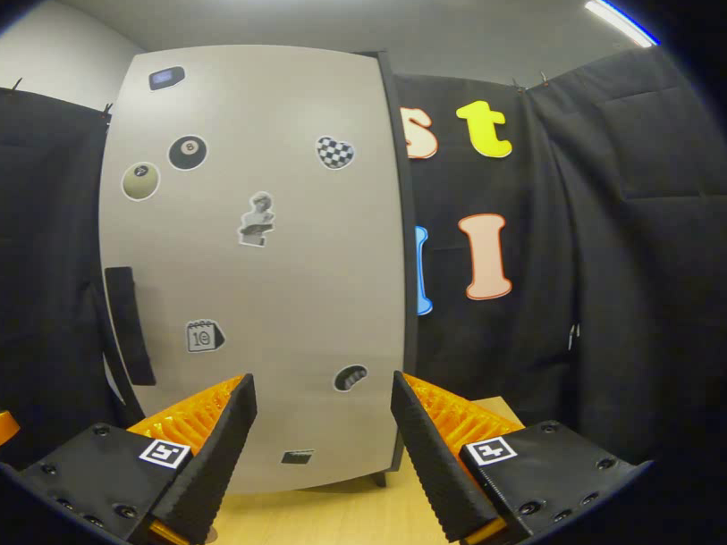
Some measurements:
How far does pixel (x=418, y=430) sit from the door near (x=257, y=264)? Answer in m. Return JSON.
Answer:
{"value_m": 0.240}
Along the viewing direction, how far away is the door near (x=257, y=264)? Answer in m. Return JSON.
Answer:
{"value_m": 0.283}
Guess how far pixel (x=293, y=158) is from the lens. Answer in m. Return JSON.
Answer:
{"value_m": 0.288}
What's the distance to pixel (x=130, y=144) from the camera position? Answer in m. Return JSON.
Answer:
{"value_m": 0.200}
